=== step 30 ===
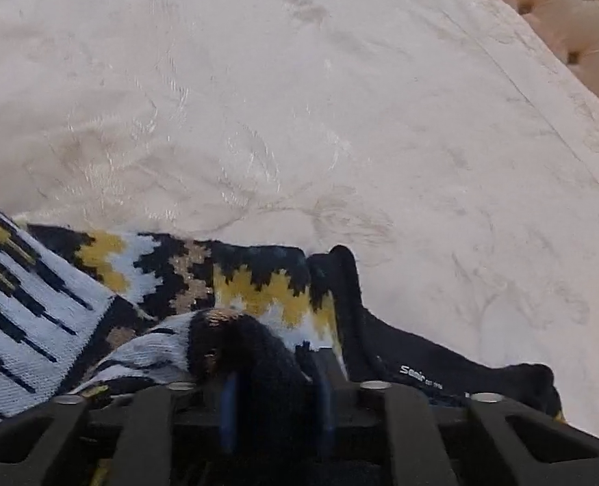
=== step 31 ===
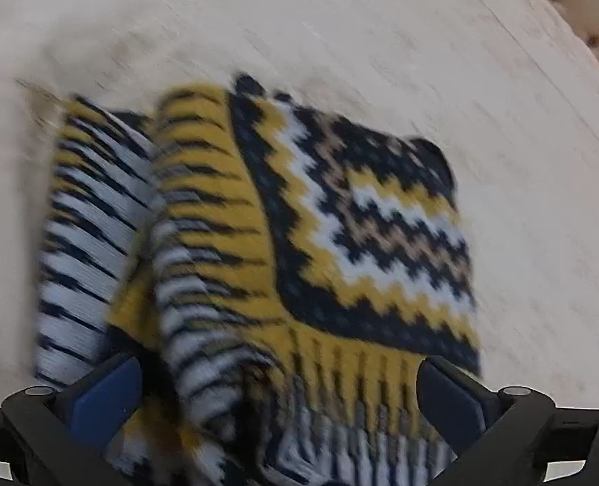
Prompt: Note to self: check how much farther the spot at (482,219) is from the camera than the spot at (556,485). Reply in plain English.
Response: The depth offset of the spot at (482,219) relative to the spot at (556,485) is 39.2cm.

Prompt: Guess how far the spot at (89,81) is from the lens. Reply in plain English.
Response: The picture puts the spot at (89,81) at a depth of 25.3cm.

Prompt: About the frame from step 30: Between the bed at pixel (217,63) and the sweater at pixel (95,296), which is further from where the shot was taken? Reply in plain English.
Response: Comparing the bed at pixel (217,63) and the sweater at pixel (95,296), the more distant object is the bed.

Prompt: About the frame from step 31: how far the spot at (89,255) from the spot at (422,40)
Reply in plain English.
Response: The spot at (422,40) lies at a distance from the spot at (89,255) of about 49.7cm.

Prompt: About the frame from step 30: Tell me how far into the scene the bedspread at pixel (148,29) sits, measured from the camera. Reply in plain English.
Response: Along the camera's viewing axis, the bedspread at pixel (148,29) is 30.6cm out.

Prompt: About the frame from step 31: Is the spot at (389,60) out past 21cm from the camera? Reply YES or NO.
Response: YES

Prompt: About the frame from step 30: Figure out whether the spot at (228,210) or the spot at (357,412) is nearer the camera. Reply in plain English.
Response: Out of the spot at (357,412) and the spot at (228,210), closest to the camera is the spot at (357,412).

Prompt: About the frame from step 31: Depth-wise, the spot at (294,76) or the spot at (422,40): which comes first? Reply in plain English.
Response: Between the spot at (422,40) and the spot at (294,76), the nearer to the camera turns out to be the spot at (294,76).

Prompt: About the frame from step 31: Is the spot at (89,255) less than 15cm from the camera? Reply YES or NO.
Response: NO

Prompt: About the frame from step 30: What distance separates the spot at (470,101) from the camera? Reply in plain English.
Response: The estimated depth of the spot at (470,101) from the camera is 59.1cm.

